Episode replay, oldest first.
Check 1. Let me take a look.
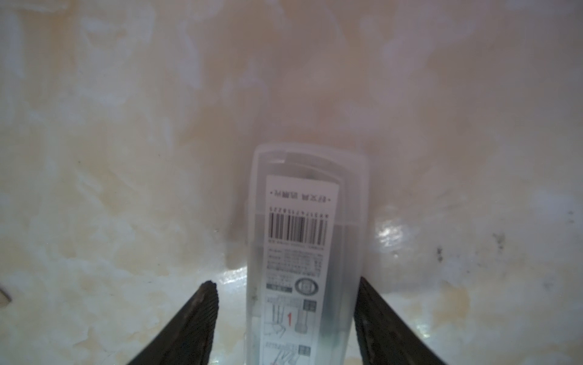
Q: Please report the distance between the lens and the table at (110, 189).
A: ~10.5 cm
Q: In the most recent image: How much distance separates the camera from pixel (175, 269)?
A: ~11.3 cm
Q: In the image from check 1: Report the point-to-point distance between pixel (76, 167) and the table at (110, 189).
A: ~2.0 cm
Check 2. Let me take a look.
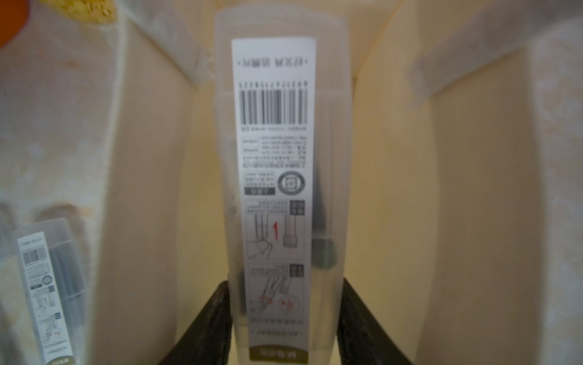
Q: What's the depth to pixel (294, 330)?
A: ~8.0 cm
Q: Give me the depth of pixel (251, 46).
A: ~6.5 cm
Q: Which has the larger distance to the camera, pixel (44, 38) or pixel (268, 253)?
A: pixel (44, 38)
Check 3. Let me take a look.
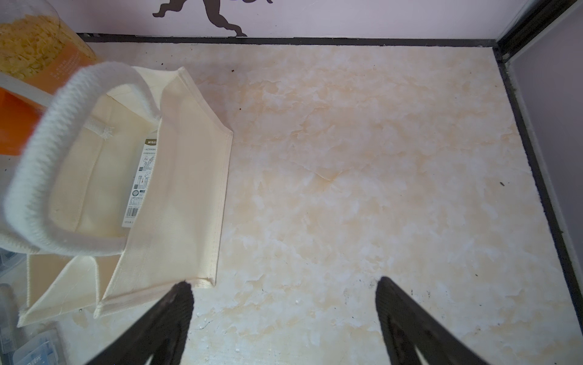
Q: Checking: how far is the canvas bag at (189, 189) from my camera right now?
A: ~25.6 cm
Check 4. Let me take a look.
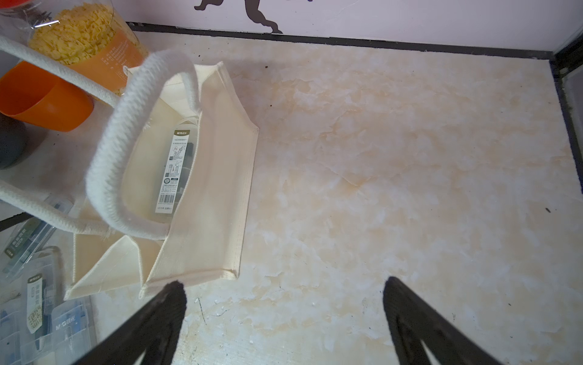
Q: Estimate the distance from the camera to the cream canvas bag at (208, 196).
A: ~23.5 cm
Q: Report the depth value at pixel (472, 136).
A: ~34.7 cm
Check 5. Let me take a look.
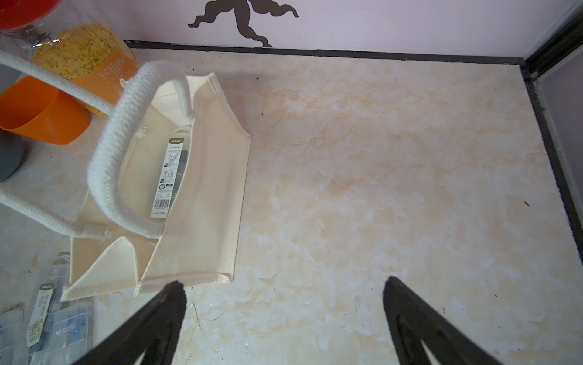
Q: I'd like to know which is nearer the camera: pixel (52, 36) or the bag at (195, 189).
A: the bag at (195, 189)
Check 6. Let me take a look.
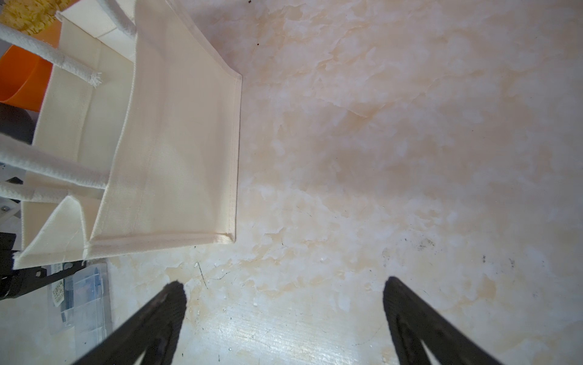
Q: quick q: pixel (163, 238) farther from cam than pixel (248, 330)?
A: no
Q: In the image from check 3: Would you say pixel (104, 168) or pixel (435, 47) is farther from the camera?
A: pixel (435, 47)
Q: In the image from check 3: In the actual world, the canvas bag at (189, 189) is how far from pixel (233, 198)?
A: ~8.9 cm
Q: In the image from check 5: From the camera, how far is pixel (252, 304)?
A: ~29.7 cm
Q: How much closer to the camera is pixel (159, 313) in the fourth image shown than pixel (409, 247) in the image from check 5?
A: 23.5 cm
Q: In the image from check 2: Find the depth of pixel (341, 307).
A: ~8.5 cm
